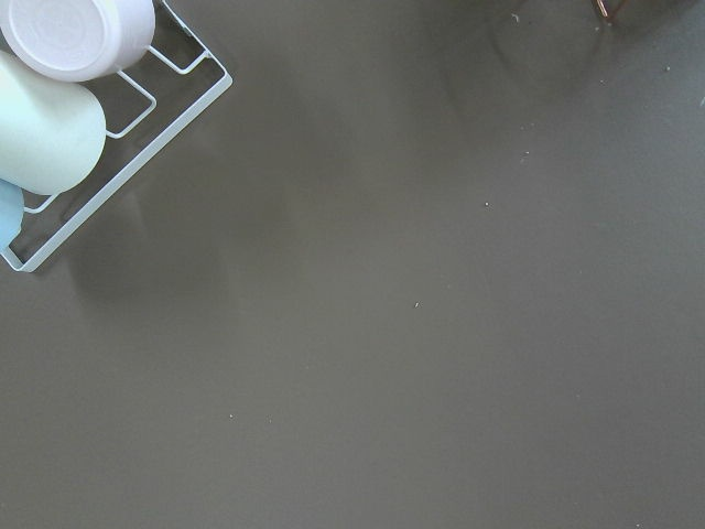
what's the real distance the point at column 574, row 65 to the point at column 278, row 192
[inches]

Around 10 inches, point to point.

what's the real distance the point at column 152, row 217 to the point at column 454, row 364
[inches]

Around 10 inches, point to point.

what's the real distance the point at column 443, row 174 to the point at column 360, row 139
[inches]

Around 3 inches, point to point.

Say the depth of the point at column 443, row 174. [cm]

Approximately 39 centimeters.

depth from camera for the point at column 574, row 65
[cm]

Maybe 38 centimeters.

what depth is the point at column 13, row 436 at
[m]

Depth: 0.40 meters.

